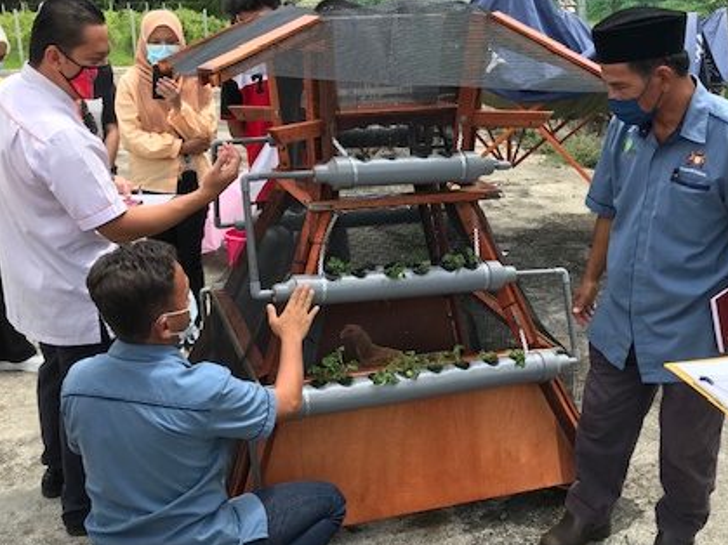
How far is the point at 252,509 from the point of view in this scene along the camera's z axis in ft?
7.97

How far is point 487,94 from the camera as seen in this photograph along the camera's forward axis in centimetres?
630

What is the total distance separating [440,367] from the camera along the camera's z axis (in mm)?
2822

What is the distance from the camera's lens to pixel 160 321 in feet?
7.11

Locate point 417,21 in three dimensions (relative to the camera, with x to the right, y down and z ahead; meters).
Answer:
(0.15, -0.72, 2.41)

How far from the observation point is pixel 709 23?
7463mm

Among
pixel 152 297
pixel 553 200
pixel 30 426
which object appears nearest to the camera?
pixel 152 297

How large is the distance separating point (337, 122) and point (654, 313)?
1.19 meters

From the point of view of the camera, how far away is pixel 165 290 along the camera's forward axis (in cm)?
215

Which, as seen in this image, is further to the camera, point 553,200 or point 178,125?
point 553,200

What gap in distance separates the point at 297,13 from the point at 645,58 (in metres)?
1.22

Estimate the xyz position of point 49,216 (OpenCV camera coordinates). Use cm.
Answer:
(-98, -18, 272)

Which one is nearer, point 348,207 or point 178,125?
point 348,207

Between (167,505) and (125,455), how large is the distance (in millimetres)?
171

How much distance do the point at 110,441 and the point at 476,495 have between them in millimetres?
1356

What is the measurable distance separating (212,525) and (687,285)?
4.89 ft

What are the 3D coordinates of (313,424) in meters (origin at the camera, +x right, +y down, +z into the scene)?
(-0.17, 0.51, 2.88)

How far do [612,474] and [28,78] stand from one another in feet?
7.32

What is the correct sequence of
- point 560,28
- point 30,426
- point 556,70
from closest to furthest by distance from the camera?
1. point 556,70
2. point 30,426
3. point 560,28

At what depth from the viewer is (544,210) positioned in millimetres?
7561

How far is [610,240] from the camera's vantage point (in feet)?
8.79

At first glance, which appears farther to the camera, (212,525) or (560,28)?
(560,28)

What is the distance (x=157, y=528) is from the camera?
2234mm
